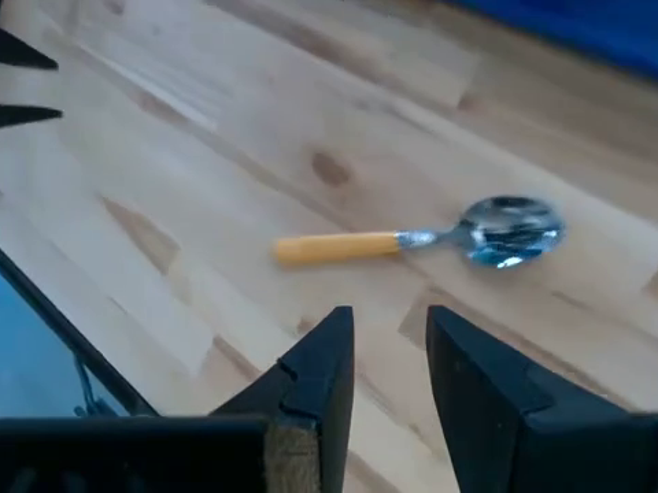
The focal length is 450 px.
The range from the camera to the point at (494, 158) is two hundred sixty-five millimetres.
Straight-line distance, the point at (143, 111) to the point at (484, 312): three hundred thirty-one millimetres.
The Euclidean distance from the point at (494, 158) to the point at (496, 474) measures two hundred thirty millimetres.
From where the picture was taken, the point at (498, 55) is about two hundred sixty-five millimetres away.
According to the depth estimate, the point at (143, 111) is three hundred ninety-eight millimetres from the camera.
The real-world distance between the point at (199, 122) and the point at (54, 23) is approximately two hundred twenty-five millimetres.
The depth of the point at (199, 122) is three hundred sixty-nine millimetres.
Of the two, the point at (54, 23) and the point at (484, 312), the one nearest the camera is the point at (484, 312).
